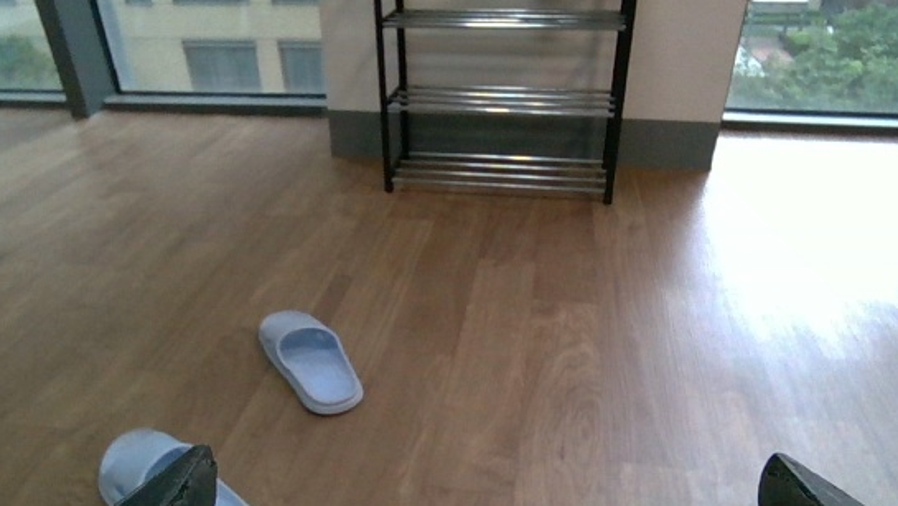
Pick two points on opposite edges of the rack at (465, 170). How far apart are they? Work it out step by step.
Physical size ≈ 55.0 cm
Edge pixels: (378, 60), (628, 60)
Size in the image = 628 - 378 = 250 px
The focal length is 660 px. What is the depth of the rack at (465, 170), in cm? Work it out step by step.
Distance = focal length × physical size / size in the image = 660 × 55.0 / 250 = 145.2 cm
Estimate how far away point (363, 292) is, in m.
1.18
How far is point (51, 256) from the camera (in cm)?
130.3
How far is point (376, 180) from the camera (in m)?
1.63
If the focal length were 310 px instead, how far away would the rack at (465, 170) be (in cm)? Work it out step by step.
Distance = focal length × physical size / size in the image = 310 × 55.0 / 250 = 68.2 cm
